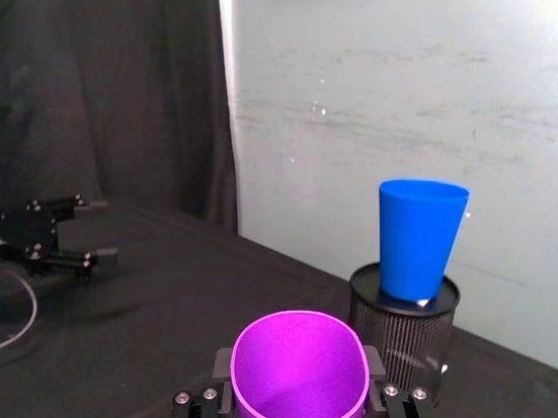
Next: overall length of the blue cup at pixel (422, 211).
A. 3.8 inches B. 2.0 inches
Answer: A
